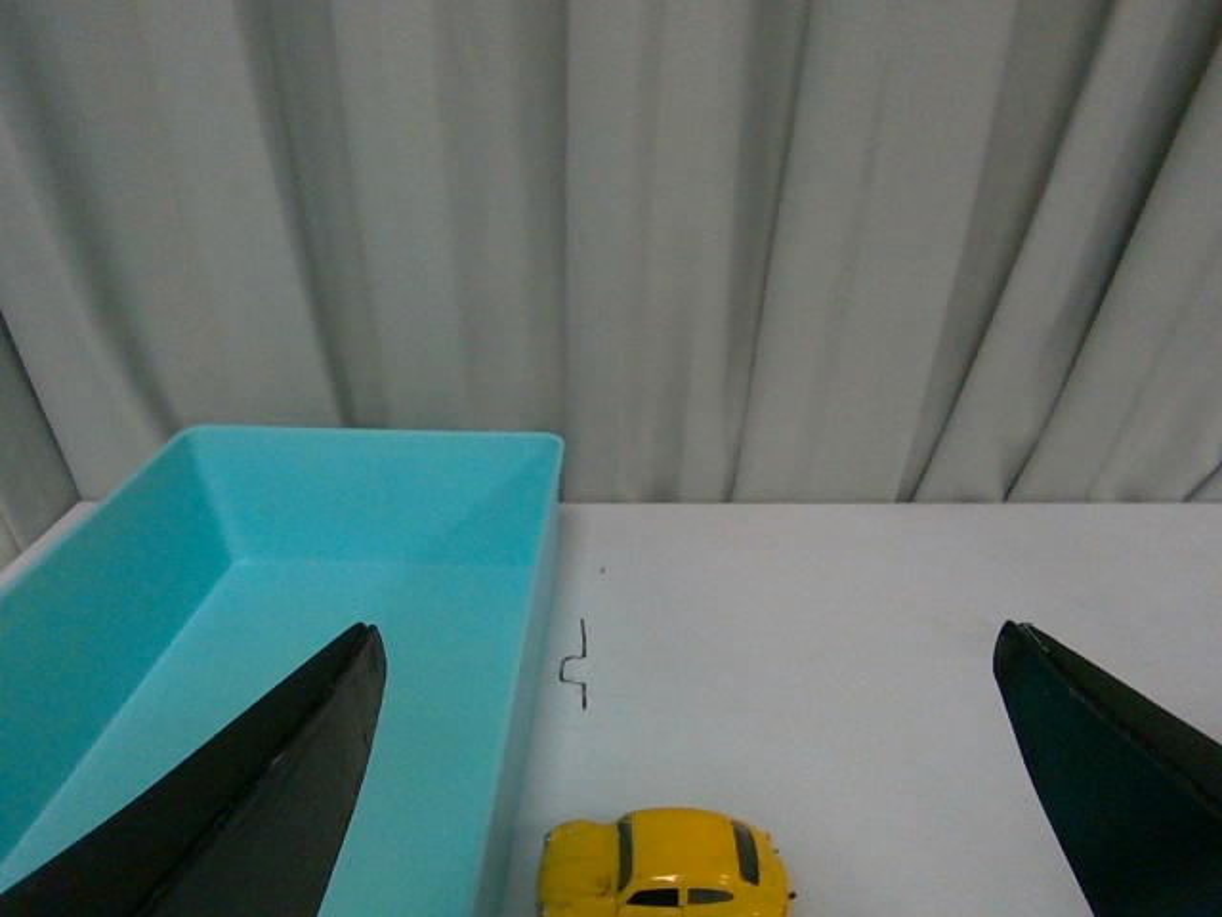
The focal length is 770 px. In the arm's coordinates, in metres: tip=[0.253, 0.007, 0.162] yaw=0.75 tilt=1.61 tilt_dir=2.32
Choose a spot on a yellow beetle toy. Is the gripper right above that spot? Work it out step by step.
Yellow beetle toy: at (665, 864)
Spot straight below the gripper: below the image
Gap right in the image ≈ 0.019 m
Gap up in the image ≈ 0.111 m
Image right, in the arm's axes = (cos(yaw), sin(yaw)) = (cos(0.75), sin(0.75)) = (0.732, 0.682)
Image up, in the arm's axes = (-sin(yaw), cos(yaw)) = (-0.682, 0.732)
Move = gap right × image right + gap up × image up = 0.019 × (0.732, 0.682) + 0.111 × (-0.682, 0.732) = (-0.062, 0.094) m
Target = tip + move = (0.253, 0.007) + (-0.062, 0.094) = (0.191, 0.101) m
Length of the move = √((-0.062)² + 0.094²) = 0.113 m
Lined up (within 0.02 m)? 0.113 ≥ 0.02, so no
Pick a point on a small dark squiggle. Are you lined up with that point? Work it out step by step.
Small dark squiggle: at (579, 665)
Spot straight below the gripper: below the image
Gap right in the image ≈ -0.019 m
Gap up in the image ≈ 0.261 m
Image right, in the arm's axes = (cos(yaw), sin(yaw)) = (cos(0.75), sin(0.75)) = (0.732, 0.682)
Image up, in the arm's axes = (-sin(yaw), cos(yaw)) = (-0.682, 0.732)
Move = gap right × image right + gap up × image up = -0.019 × (0.732, 0.682) + 0.261 × (-0.682, 0.732) = (-0.192, 0.178) m
Target = tip + move = (0.253, 0.007) + (-0.192, 0.178) = (0.061, 0.185) m
Length of the move = √((-0.192)² + 0.178²) = 0.262 m
Lined up (within 0.02 m)? 0.262 ≥ 0.02, so no
